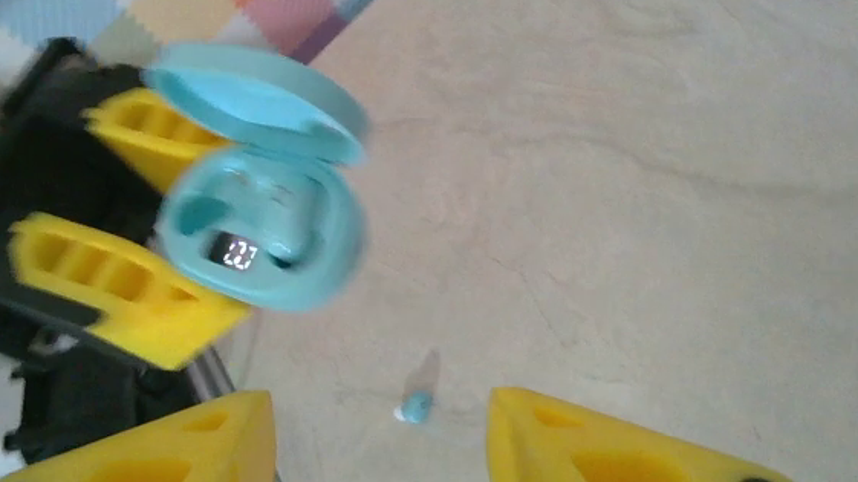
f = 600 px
[request] If a crop mistakenly cut the lid out of the photo, which half was kept, left or right?
A. left
B. right
[reply] B. right
[request] For someone looking through this camera's viewfinder, is the lid on their right or left?
A. right
B. left
[reply] B. left
[request] Someone sharing the camera's viewpoint is told to glance toward the light-blue oval charging case located at (262, 222). With 12 o'clock straight ahead, should they glance nearer 3 o'clock or 9 o'clock?
A. 9 o'clock
B. 3 o'clock
[reply] A. 9 o'clock
